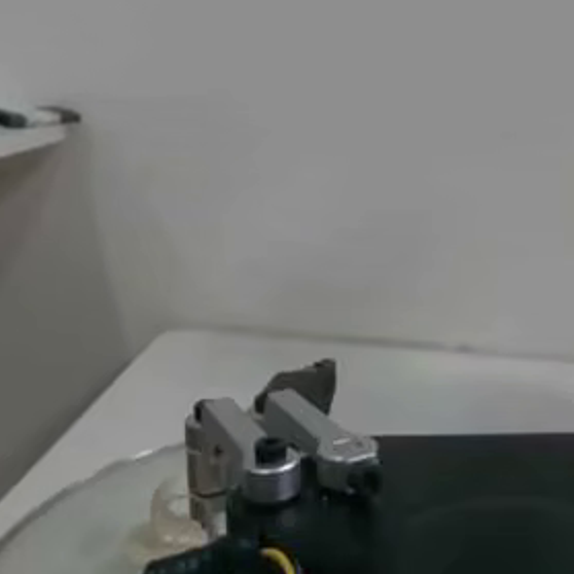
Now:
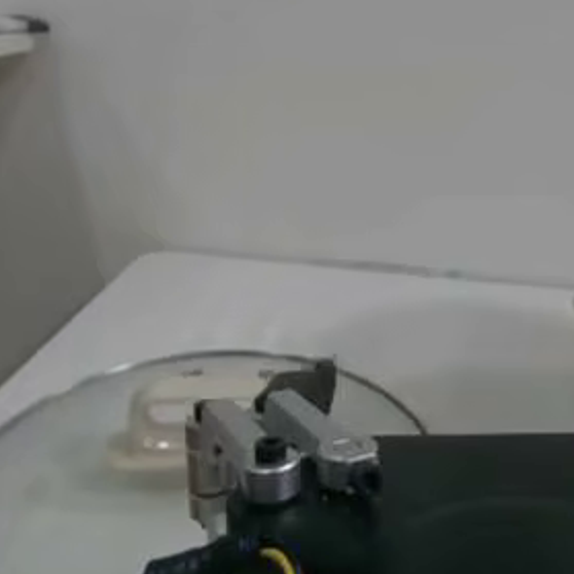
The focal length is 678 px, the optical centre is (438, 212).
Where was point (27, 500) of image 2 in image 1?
out of view
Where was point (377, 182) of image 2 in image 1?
[391, 260]
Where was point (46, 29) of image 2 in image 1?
[77, 119]
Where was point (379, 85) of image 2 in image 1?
[393, 168]
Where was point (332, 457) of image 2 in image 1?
on the gripper
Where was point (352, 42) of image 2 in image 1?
[367, 127]
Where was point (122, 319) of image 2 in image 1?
[143, 402]
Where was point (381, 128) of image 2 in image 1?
[395, 208]
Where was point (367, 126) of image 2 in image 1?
[381, 207]
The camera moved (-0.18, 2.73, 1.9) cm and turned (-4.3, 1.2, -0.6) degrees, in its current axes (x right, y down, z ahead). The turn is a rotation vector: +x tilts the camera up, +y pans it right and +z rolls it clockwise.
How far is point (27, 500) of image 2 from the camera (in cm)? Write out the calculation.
Same point in image 1: out of view, so can't triangulate
Depth ≈ 37.3 cm
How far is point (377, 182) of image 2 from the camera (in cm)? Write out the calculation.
Same point in image 1: (391, 260)
Lens distortion: small
With the camera's turn undone = (391, 260) rotated by (4.3, -1.2, 0.6) degrees = (377, 209)
Disparity in y = 209 − 182 = 27 px
Pixels from centre = 209 − 212 = -3 px
Depth = (focal length × move down − pixels from centre × move ahead) / disparity = (678 × 2.73 − (-3) × 1.9) / 27 = (1850.94 − (-5.7)) / 27 = 1856.64 / 27 = 68.8 cm
